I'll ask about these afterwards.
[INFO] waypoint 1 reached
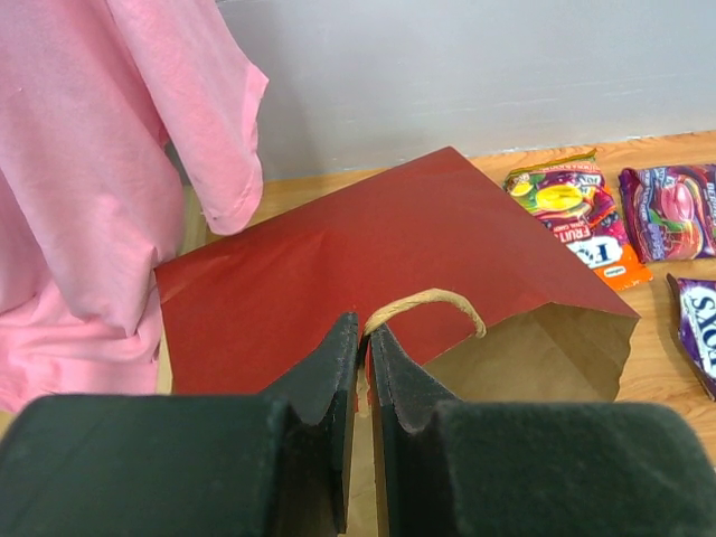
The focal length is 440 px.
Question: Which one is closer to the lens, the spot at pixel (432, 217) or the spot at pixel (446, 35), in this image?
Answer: The spot at pixel (432, 217).

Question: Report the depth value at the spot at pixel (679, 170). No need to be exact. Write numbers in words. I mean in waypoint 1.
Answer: Fifty-one centimetres.

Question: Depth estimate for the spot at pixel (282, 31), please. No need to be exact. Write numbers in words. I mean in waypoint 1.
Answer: Thirty-nine centimetres.

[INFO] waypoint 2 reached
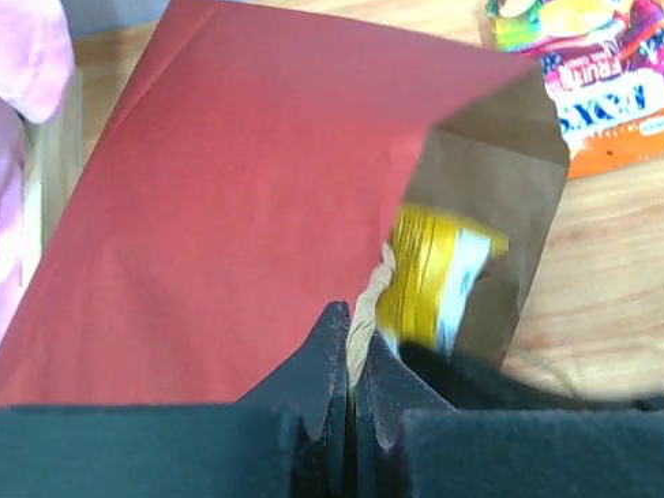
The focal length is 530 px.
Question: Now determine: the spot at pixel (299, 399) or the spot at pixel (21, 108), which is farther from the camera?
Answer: The spot at pixel (21, 108).

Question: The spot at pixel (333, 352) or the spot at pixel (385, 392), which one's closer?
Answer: The spot at pixel (385, 392).

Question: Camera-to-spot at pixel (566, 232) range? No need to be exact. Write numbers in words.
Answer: Forty centimetres.

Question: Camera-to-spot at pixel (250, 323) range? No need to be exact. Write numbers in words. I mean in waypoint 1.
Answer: Thirty-three centimetres.

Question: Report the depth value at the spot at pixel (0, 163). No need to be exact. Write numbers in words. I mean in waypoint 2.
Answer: Thirty-eight centimetres.

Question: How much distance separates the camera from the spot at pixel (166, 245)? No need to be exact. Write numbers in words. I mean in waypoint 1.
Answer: Thirty-nine centimetres.

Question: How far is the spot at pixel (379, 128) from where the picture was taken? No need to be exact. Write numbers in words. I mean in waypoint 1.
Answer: Fifty-one centimetres.

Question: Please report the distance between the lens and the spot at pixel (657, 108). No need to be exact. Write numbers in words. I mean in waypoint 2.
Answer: Thirty-nine centimetres.

